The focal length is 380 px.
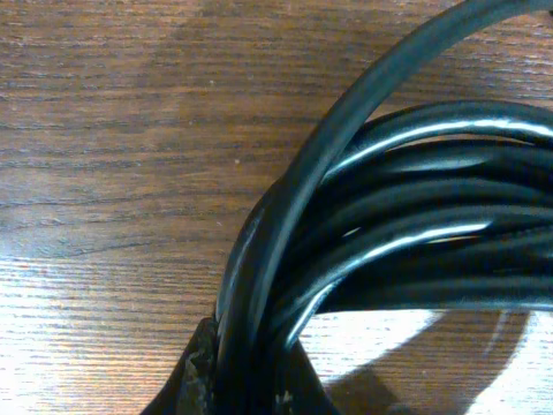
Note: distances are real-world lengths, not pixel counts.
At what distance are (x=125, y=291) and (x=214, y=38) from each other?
0.064m

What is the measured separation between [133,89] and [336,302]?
0.213ft

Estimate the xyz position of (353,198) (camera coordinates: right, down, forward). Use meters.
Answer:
(0.016, -0.002, 0.082)

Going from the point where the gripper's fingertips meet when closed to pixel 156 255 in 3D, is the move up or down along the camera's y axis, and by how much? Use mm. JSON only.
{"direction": "up", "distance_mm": 22}

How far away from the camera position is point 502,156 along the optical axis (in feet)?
0.277

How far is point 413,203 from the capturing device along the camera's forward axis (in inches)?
3.24

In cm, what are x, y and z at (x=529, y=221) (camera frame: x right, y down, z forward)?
(5.4, 0.3, 8.3)

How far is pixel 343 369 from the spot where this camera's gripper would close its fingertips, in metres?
0.031

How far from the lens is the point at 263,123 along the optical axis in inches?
3.43

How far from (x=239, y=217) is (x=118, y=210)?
2.9 cm

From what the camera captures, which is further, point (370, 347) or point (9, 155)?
point (370, 347)

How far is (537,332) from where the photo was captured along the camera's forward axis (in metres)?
0.113

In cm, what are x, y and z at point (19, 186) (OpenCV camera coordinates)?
(-6.0, -0.5, 8.3)

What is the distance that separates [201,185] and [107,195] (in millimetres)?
22

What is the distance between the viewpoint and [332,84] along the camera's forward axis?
0.286 feet

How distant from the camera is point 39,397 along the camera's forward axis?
3.82 inches

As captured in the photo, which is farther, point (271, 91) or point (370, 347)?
point (370, 347)

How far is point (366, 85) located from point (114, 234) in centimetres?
6.6

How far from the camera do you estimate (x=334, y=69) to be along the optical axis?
8.6 cm

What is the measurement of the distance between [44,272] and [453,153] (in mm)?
100

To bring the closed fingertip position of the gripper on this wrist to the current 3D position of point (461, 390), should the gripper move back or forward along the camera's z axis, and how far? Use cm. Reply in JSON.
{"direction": "forward", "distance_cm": 2.0}

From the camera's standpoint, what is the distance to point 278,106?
8.7cm

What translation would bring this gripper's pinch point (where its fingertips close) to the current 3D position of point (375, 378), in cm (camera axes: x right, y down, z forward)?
(3.5, 1.6, 1.5)

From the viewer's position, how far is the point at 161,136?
3.34 inches
